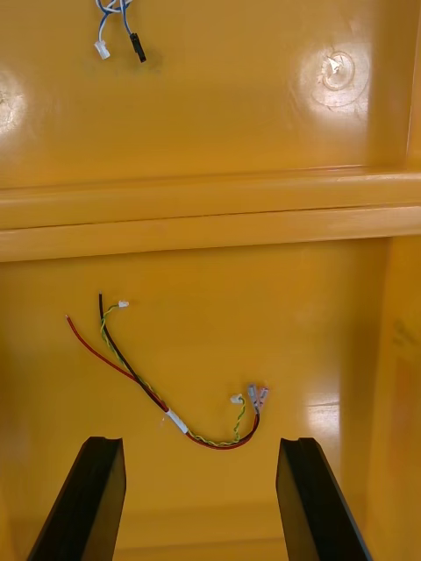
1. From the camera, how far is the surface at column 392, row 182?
~17.1 cm
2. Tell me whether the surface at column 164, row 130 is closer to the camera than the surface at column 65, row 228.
no
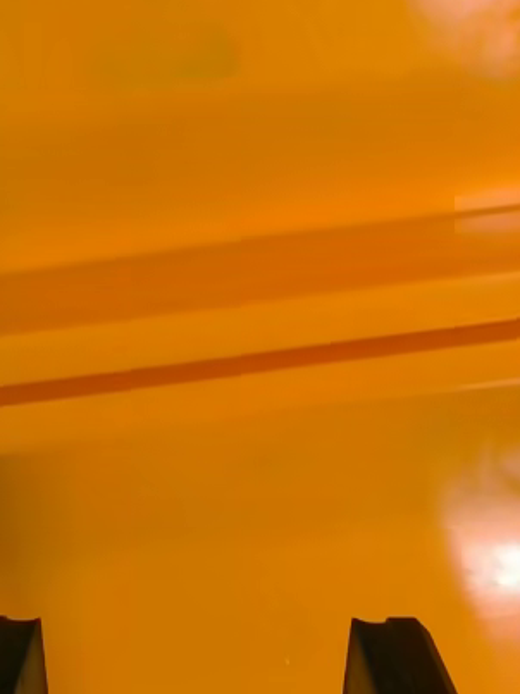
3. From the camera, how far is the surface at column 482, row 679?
~32.7 cm
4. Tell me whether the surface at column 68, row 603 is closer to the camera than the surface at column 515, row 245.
no
